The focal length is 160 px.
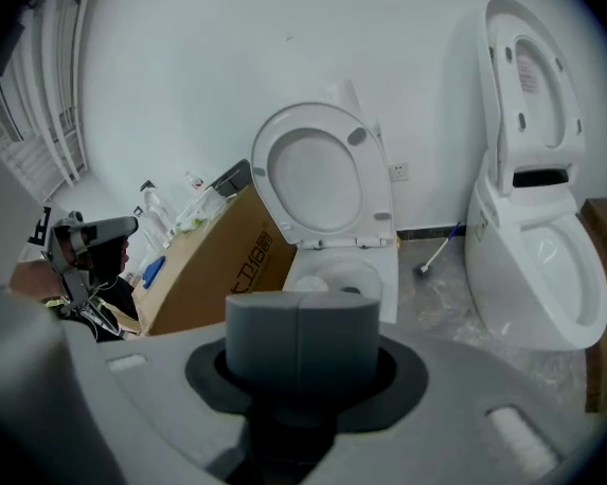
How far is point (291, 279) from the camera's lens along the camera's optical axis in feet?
1.831

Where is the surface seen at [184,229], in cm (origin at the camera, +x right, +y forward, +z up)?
(-59.1, 68.8, 6.2)

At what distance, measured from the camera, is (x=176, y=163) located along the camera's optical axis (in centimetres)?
88.0

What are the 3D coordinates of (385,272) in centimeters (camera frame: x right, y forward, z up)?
(22.7, 41.4, -8.5)

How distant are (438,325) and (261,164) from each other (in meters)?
0.898

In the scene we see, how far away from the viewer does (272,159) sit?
0.376 meters

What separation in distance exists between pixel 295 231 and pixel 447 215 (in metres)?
0.753

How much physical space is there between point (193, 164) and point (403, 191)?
1217 millimetres

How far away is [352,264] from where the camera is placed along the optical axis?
54.1 cm

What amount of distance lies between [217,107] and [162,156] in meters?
0.724

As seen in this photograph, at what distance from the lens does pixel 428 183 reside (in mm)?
556

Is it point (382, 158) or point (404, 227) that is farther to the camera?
point (404, 227)

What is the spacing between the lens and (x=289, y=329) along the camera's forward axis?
6.4 cm

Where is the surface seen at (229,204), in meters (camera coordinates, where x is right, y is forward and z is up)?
(-0.296, 0.592, 0.148)

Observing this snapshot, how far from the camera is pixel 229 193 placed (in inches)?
26.68

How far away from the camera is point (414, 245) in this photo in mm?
802

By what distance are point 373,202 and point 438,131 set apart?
1.398ft

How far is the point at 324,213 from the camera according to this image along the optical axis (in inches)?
17.96

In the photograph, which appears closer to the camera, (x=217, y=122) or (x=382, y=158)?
(x=382, y=158)

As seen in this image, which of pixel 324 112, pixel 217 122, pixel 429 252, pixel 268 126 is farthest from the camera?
pixel 429 252

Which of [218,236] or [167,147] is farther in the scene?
[167,147]

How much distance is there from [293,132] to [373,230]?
321 mm

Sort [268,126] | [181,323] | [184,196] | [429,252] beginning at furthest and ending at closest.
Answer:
1. [184,196]
2. [429,252]
3. [181,323]
4. [268,126]
